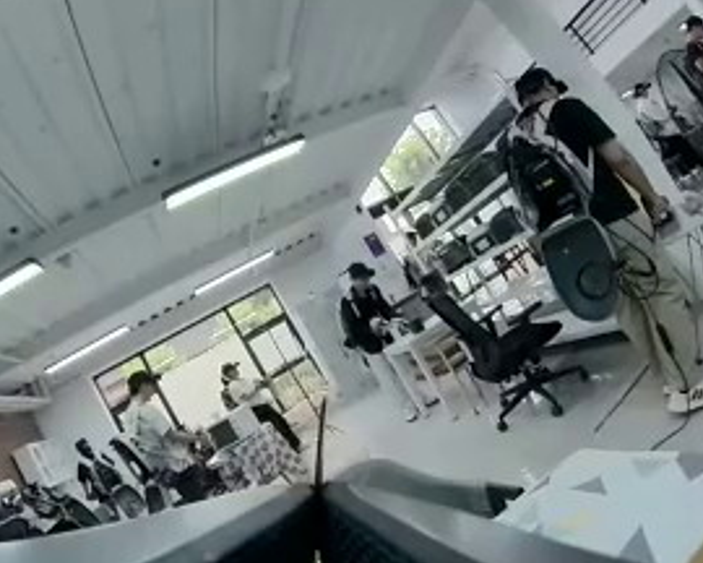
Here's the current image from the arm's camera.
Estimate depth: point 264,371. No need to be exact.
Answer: 4.6 meters.
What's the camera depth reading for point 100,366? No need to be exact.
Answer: 4.2 meters.
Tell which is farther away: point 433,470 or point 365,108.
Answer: Point 365,108.
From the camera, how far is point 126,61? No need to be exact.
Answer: 1.8 meters.
